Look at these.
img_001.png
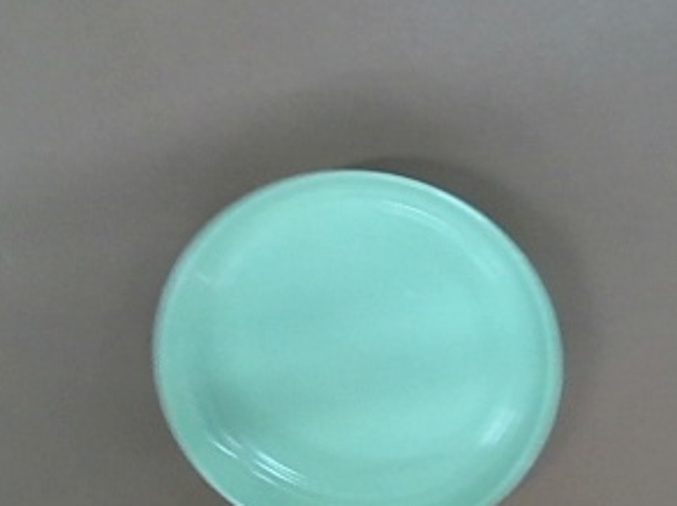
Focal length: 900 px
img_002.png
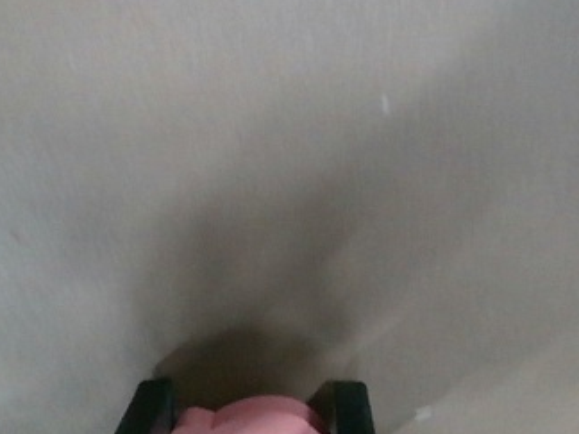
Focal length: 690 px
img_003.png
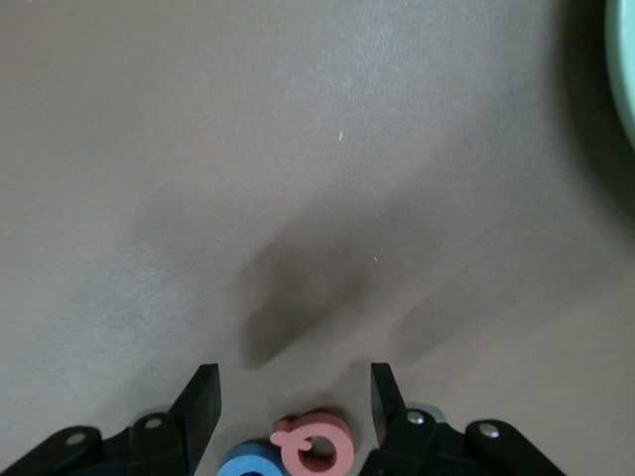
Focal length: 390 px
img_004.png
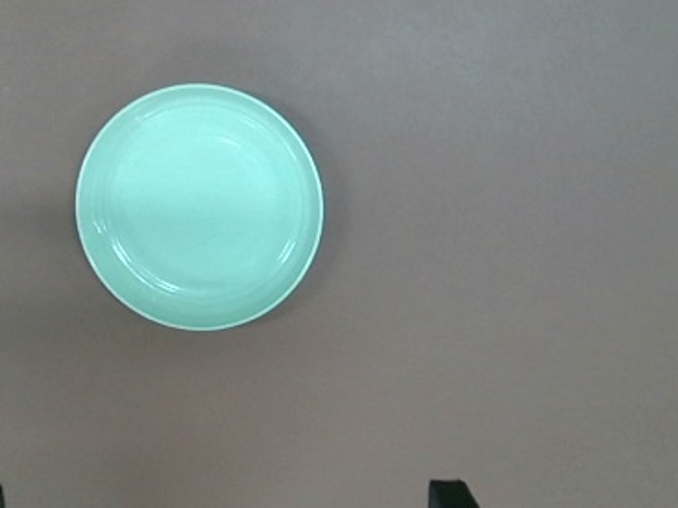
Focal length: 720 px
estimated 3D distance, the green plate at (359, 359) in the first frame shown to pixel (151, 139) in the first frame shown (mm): 149
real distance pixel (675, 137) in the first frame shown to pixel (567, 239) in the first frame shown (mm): 70
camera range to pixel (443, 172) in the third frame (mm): 157
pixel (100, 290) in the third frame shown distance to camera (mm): 168
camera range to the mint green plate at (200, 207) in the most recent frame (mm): 582
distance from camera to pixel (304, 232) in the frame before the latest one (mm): 163
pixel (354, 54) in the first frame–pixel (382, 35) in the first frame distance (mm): 16
